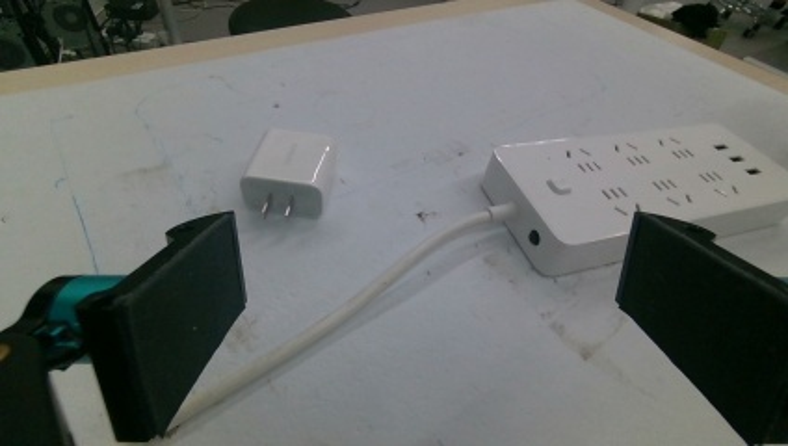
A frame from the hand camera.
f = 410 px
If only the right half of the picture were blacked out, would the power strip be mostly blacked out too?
Yes
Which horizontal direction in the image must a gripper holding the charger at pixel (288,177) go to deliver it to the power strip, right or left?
Right
